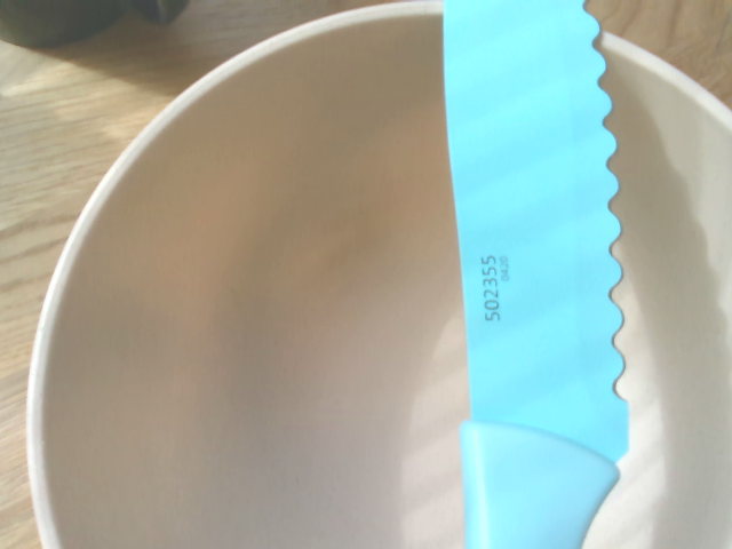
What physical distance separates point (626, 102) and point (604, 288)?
6.0 cm

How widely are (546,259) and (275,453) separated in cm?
12.0

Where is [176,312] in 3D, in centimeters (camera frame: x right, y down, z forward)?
(-5.8, 1.4, 21.3)

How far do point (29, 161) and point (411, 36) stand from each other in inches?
6.78

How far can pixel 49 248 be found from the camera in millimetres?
271

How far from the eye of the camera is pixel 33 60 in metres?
0.289

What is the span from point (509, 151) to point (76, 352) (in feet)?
0.397

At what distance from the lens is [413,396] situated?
0.826ft

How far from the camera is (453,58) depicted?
175mm

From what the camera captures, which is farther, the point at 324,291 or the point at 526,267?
the point at 324,291

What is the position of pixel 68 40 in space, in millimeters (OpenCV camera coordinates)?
(-124, -94, 289)

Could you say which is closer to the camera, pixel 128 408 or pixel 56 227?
pixel 128 408

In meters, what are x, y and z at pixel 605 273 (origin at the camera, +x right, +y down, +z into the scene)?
(0.056, 0.001, 0.163)

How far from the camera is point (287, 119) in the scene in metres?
0.205

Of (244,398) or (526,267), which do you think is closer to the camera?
(526,267)

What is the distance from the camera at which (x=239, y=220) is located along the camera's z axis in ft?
0.724

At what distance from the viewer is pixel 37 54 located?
290mm

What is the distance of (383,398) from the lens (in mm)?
251

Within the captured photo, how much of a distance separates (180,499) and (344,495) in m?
0.060

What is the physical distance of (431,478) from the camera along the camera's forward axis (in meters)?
0.246

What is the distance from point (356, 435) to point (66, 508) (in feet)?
0.340
